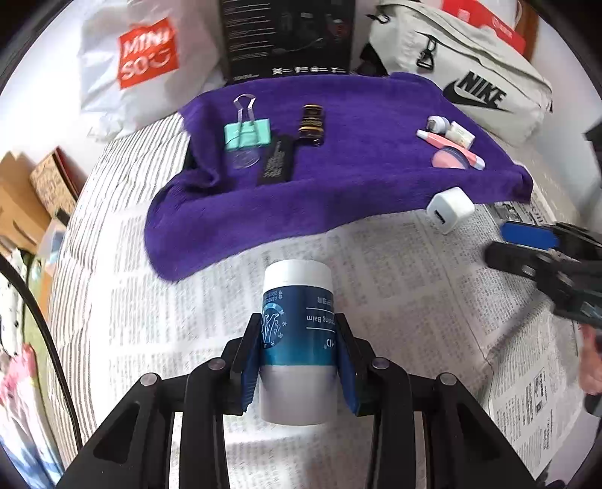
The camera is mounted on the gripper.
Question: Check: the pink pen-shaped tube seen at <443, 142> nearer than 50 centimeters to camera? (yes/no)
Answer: Yes

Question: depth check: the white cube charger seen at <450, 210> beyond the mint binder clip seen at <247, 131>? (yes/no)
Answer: No

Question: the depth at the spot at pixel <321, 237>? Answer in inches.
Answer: 6.1 inches

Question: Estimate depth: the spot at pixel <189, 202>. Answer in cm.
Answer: 12.3 centimeters

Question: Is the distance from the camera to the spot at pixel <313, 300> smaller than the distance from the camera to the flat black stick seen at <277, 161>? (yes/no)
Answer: Yes

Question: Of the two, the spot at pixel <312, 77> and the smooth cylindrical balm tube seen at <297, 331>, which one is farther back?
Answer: The spot at pixel <312, 77>

